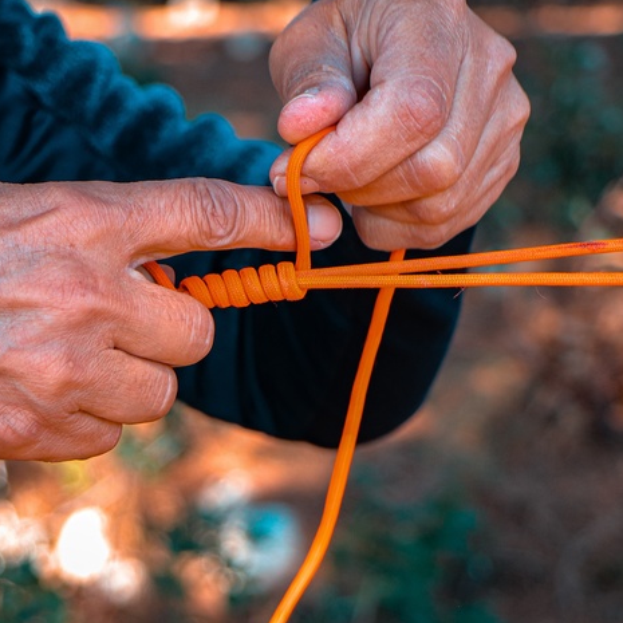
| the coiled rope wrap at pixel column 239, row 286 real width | 0.018 m |
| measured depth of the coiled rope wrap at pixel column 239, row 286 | 0.792 m |
